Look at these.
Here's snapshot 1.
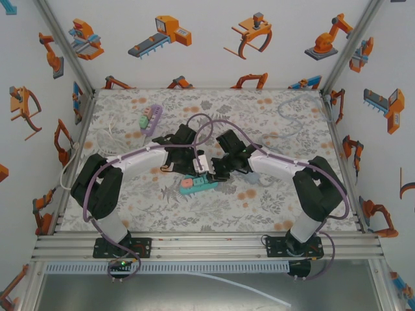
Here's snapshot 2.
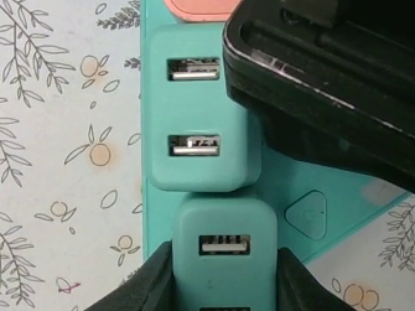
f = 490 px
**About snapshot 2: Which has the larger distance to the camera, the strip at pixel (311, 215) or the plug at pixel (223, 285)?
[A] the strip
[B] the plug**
[A]

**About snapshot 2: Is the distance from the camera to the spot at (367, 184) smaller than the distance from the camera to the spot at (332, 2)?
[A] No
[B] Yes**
[A]

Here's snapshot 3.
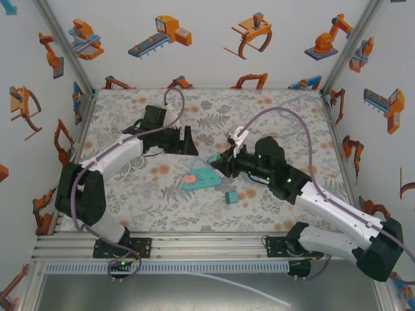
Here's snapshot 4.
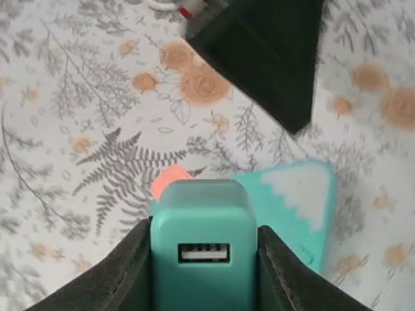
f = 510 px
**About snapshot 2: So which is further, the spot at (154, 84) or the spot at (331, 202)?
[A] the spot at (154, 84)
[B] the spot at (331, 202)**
[B]

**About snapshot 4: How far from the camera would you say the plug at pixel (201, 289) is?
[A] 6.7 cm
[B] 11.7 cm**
[B]

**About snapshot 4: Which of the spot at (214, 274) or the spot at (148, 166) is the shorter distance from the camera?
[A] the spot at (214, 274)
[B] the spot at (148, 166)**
[A]

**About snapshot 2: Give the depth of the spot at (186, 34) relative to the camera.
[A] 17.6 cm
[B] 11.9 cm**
[B]

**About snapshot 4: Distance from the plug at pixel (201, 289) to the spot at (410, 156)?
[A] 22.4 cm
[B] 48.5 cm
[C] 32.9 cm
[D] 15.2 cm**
[C]

